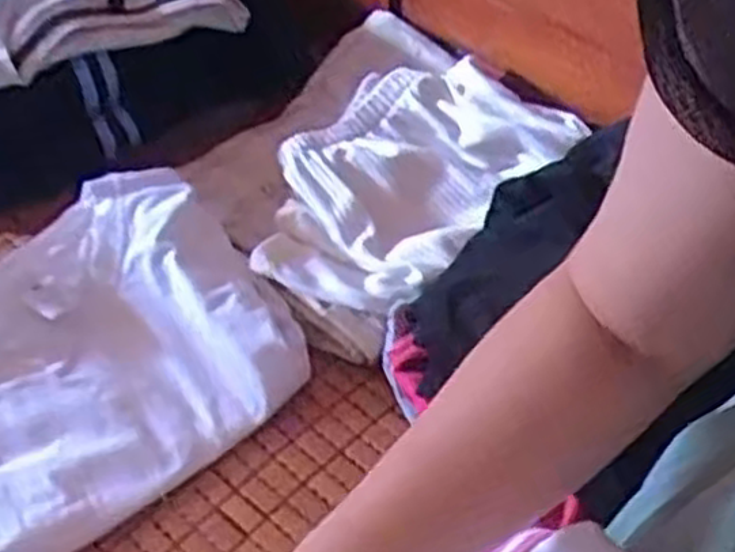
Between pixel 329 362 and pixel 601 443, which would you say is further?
pixel 329 362

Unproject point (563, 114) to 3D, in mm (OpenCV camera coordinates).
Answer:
(154, -125, 735)

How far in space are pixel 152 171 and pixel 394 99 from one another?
18.9cm

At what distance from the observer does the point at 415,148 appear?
0.731m

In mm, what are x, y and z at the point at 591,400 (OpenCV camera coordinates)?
(92, 51, 372)

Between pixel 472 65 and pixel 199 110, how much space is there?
0.249 metres

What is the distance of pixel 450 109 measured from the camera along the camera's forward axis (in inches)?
29.34

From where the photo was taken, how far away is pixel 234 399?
0.628 m

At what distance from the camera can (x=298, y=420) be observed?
0.629 m

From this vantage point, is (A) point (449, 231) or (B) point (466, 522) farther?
(A) point (449, 231)

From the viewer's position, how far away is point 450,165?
0.727 metres

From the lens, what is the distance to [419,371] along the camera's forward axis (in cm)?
57.0

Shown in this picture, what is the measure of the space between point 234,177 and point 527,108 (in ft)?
0.801

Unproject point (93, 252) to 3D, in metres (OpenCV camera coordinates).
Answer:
(-0.187, -0.013, 0.689)

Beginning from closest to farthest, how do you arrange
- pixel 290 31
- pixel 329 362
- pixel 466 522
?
pixel 466 522, pixel 329 362, pixel 290 31

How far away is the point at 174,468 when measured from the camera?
0.604 m

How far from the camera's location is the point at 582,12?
76.1cm

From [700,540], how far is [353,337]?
31.3cm

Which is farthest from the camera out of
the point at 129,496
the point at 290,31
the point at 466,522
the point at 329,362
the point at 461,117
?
the point at 290,31

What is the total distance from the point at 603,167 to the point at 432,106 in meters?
0.185

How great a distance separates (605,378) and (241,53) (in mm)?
565

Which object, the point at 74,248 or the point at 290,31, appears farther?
the point at 290,31

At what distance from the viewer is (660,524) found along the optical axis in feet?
1.362
